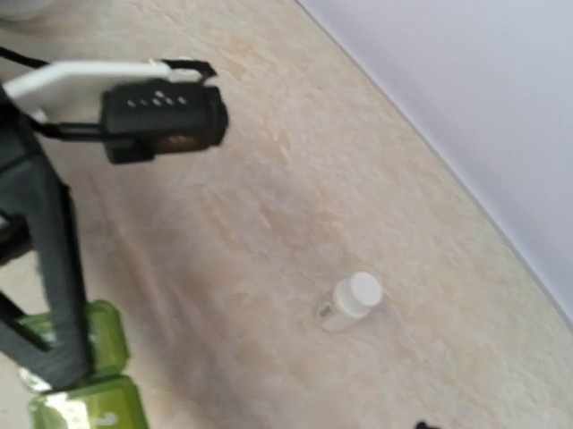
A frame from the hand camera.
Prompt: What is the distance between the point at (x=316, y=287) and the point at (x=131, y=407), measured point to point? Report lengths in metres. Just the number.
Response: 0.260

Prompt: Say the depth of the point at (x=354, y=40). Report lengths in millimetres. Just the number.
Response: 650

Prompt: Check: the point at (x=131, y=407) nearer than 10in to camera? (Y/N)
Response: Y

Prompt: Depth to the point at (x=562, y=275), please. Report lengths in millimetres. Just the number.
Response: 535

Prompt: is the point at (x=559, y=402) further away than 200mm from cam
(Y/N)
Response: Y

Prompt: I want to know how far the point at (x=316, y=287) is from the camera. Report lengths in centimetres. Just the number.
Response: 40.1

